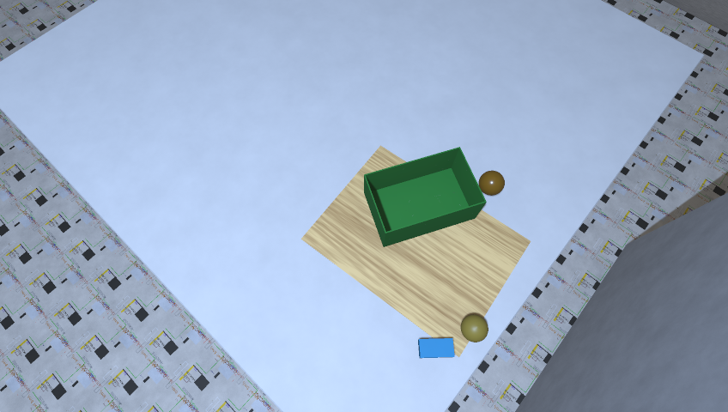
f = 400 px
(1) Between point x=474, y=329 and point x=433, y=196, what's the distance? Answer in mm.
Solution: 231
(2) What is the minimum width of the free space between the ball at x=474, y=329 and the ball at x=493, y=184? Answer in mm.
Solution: 204
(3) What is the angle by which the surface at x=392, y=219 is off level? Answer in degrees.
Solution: 0
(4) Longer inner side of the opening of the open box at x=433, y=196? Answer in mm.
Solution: 162
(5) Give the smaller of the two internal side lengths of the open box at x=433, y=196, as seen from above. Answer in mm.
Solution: 100
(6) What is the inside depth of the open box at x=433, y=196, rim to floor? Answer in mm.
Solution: 68
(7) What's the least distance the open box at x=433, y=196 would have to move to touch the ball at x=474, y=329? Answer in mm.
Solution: 146
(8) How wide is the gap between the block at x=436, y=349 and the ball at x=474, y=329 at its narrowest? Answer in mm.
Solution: 15
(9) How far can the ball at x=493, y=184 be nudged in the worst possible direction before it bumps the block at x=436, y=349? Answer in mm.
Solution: 246
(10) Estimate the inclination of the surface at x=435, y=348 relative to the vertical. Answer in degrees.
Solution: 90
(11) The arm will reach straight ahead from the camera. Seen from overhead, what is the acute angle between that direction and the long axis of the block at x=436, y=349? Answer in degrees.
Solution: 89
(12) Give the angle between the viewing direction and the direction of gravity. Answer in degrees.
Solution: 23
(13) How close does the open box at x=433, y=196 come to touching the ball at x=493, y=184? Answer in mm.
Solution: 23
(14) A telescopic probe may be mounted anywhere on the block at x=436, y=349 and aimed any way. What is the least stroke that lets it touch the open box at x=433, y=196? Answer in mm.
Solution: 154
